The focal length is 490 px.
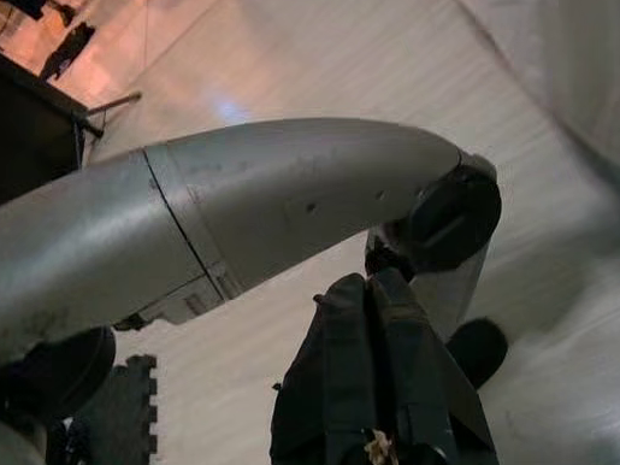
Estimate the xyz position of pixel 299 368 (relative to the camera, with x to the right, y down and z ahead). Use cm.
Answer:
(-0.2, 2.2, 7.7)

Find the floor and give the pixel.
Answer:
[334,62]

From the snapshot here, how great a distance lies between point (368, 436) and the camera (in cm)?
6.3

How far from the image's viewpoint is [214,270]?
0.738 ft

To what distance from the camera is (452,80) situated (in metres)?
0.817

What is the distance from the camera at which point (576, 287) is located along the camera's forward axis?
1.868ft

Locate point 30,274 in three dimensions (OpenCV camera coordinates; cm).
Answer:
(-11.0, 1.6, 19.3)

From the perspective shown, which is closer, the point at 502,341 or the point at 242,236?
the point at 242,236

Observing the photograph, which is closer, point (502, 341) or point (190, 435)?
point (502, 341)

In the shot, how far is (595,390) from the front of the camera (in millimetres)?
521

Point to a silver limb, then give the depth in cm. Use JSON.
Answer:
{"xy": [236, 218], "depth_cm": 21.8}

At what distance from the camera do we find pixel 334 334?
0.078 meters

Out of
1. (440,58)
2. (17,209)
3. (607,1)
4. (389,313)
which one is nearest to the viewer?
(389,313)

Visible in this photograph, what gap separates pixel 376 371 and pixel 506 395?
57.6 cm

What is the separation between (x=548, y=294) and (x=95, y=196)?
21.40 inches

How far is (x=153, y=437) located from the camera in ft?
2.937

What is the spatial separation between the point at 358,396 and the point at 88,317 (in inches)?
6.88

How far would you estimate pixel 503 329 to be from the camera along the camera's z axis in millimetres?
601

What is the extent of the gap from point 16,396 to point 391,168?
8.04 inches
